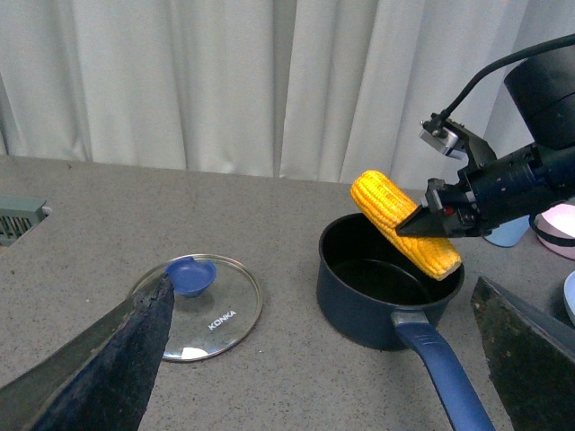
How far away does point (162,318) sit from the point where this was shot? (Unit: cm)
9.0cm
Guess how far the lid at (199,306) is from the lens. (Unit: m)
0.447m
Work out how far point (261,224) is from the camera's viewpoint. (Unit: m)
0.608m
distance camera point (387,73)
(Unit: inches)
23.8in
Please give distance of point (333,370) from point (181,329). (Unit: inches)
7.1in
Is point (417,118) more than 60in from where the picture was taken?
No
